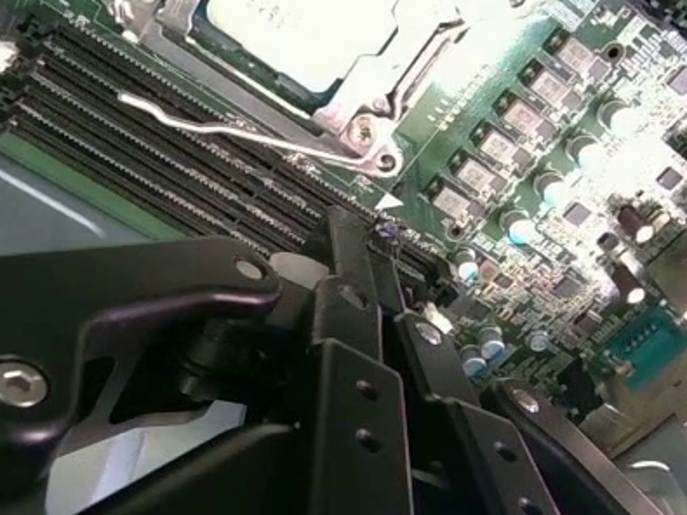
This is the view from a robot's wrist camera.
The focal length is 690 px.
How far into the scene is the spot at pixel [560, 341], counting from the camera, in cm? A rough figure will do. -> approximately 24 cm
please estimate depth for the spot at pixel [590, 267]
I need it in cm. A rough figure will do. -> approximately 23 cm
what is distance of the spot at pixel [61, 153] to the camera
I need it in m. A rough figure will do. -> approximately 0.20 m
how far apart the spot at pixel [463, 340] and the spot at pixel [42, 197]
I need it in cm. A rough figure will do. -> approximately 14 cm
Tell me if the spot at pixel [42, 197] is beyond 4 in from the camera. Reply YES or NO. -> YES
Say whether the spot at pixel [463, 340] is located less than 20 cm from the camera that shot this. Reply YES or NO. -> NO
